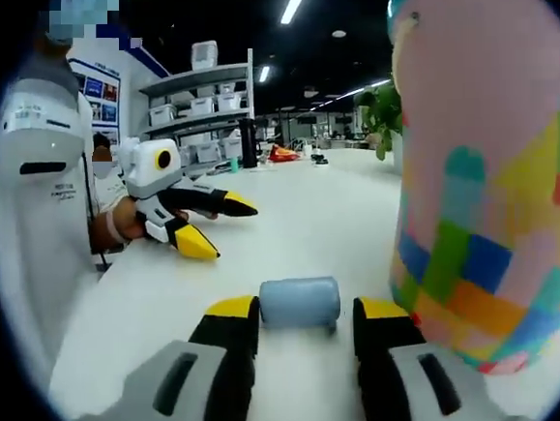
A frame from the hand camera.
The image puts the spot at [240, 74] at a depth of 2.13 m.
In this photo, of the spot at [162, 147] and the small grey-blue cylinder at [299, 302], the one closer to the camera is the small grey-blue cylinder at [299, 302].
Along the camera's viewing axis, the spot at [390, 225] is 0.23 m out.
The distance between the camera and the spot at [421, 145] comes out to 0.08 m.
